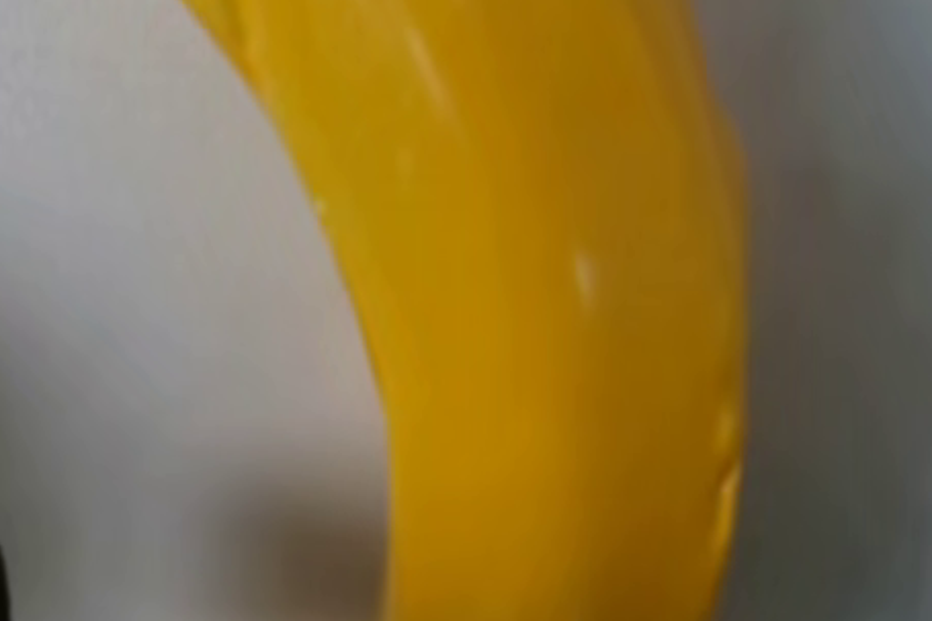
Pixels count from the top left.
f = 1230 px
[INFO] end effector line-up move for the banana seen at (486, 251): 1 mm left and 40 mm up
